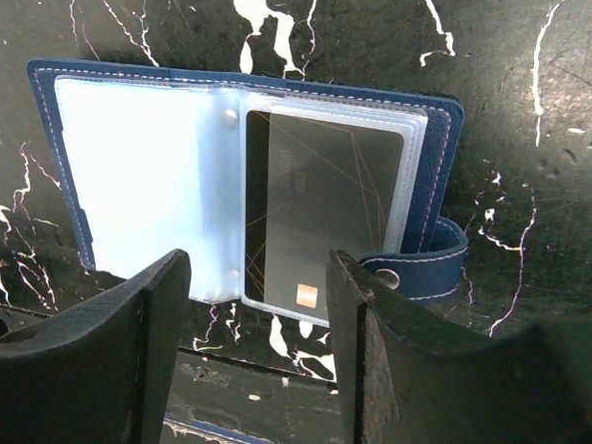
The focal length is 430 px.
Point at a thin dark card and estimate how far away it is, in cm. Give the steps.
Position in the image: (321, 164)
Edge pixels: (246, 208), (385, 229)
Size in the image = √((385 − 246)² + (229 − 208)²) = 141 px
Physical size ≈ 5.3 cm
Depth = focal length × physical size / size in the image = 430 × 5.3 / 141 = 16.2 cm
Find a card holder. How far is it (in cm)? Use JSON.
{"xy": [251, 170], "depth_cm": 15.9}
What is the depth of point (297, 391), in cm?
23.2
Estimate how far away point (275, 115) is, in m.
0.15
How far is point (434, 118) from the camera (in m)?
0.14
